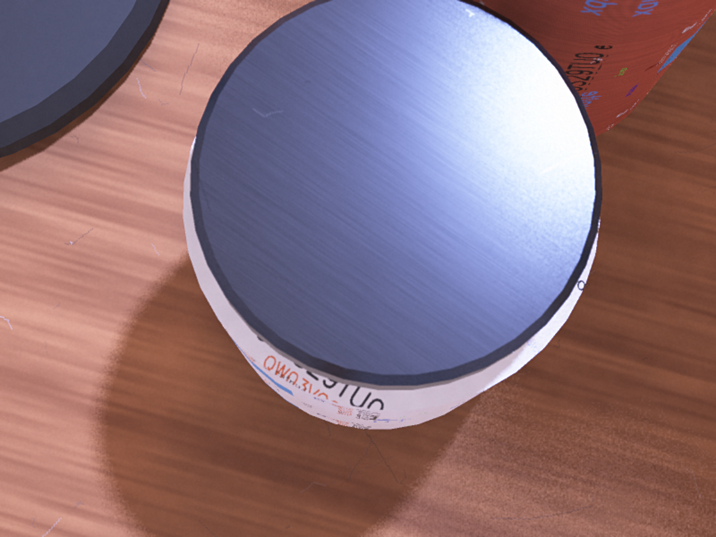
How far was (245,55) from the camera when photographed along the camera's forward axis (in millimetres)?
237

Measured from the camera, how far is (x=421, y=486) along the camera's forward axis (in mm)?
336

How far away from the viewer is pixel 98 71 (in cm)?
34.0

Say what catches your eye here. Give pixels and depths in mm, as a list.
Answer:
- jar (392, 205): 232 mm

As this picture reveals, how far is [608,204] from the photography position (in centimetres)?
35.2

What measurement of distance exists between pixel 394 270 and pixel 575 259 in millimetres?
35

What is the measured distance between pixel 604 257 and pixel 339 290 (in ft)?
0.469

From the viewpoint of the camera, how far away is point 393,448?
0.338 m

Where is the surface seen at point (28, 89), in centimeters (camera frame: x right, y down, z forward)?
(-9.4, -5.1, 33.6)

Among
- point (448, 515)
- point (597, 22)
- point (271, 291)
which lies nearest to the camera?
point (271, 291)

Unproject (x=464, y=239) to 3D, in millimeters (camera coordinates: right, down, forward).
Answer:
(21, -6, 231)

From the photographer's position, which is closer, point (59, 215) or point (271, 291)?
point (271, 291)

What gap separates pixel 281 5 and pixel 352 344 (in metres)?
0.166

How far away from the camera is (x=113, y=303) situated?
1.126 ft

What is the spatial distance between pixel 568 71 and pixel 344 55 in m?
0.070

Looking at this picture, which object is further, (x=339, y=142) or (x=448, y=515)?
(x=448, y=515)

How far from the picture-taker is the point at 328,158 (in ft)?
0.765

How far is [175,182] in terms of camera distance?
0.350 m
